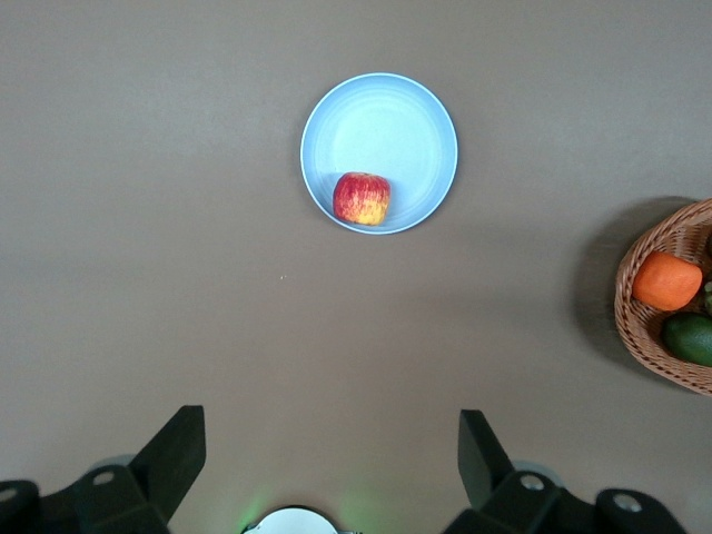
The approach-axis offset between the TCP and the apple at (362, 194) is 36.4 cm.
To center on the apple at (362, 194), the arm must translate right.
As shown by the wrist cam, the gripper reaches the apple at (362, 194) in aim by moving up.
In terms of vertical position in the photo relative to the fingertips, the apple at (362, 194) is further up.
